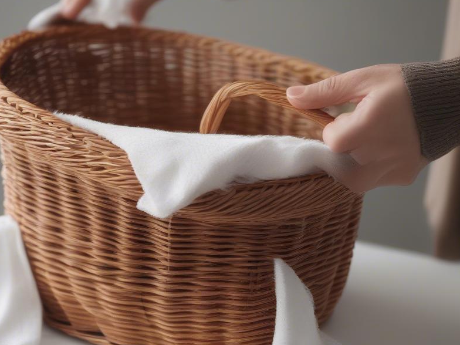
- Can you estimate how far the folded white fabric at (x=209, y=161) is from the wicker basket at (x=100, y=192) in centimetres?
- Approximately 16.6 centimeters.
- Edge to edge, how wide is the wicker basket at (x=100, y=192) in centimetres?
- I'd say 39.0 centimeters.
